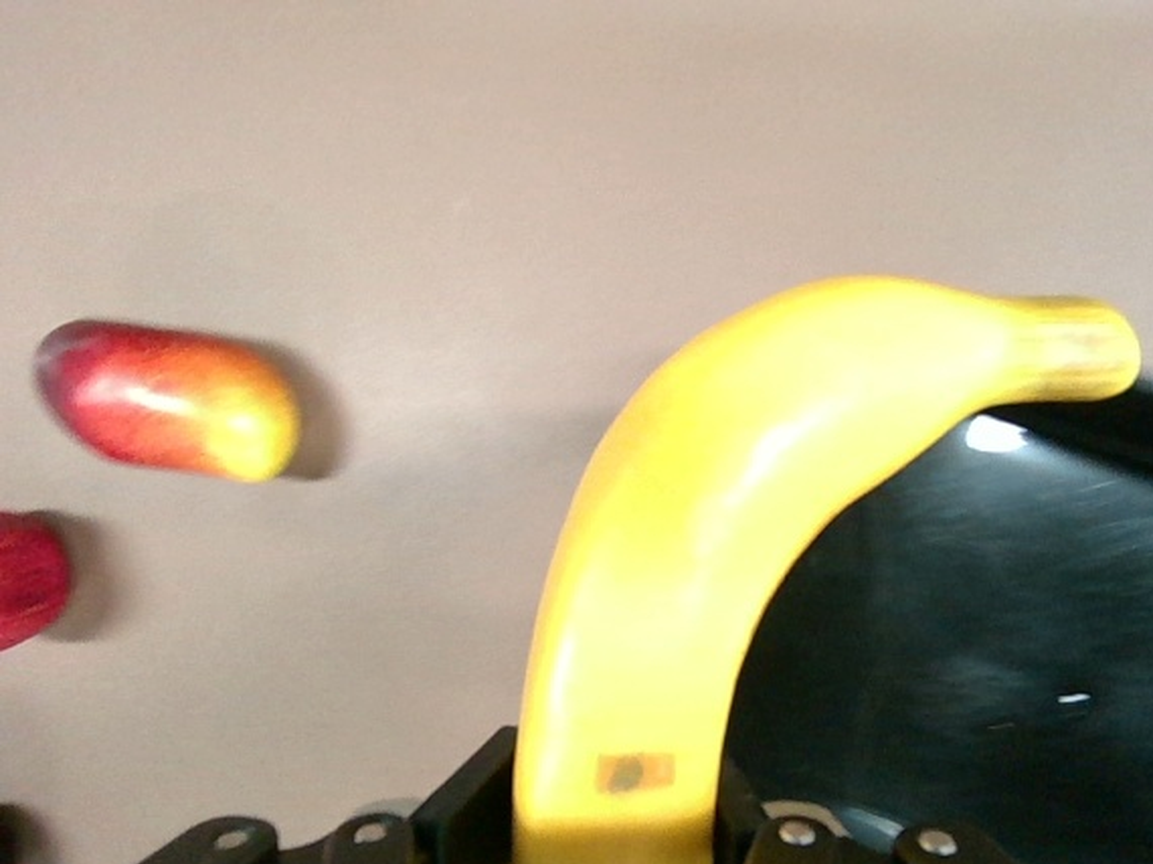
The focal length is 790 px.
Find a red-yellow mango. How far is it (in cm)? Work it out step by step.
Position in the image: (172, 401)
Edges: (36, 379), (300, 420)
Size in pixels = sqrt((300 - 36)^2 + (420 - 379)^2) = 267 px
Actual size ≈ 11.3 cm
Depth = focal length * actual size / size in pixels = 790 * 11.3 / 267 = 33.4 cm
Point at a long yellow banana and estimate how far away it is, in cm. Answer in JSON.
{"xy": [688, 567], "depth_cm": 12.0}
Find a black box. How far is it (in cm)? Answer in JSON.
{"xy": [1054, 646], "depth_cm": 33.3}
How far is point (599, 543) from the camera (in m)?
0.12
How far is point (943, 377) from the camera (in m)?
0.13
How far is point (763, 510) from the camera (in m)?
0.12
